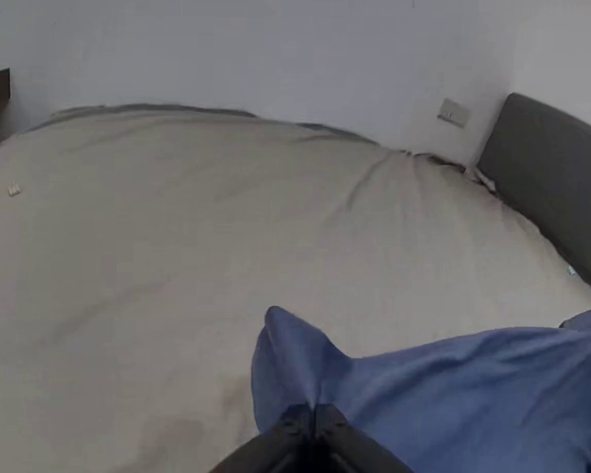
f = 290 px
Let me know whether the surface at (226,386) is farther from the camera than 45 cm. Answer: No
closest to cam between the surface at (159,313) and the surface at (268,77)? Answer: surface at (159,313)
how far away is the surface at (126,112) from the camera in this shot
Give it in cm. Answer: 91.2
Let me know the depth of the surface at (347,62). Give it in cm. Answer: 104.2
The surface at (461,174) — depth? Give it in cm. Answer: 124.4
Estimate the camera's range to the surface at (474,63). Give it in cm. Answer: 104.3
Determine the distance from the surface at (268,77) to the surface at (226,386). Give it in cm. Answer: 111.2
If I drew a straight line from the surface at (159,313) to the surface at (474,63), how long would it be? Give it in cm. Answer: 150.8
